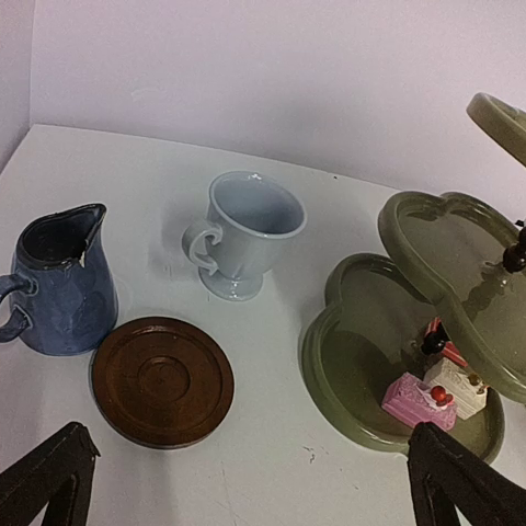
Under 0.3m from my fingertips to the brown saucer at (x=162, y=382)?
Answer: Yes.
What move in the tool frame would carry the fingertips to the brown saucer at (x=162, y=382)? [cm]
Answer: Left: 7.0cm, down: 11.4cm and forward: 13.9cm.
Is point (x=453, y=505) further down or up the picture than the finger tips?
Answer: Down.
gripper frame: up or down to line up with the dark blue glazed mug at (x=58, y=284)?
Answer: Down.
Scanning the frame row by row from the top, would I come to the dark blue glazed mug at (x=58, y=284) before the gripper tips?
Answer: Yes.
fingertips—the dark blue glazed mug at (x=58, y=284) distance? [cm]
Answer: 18.7cm.
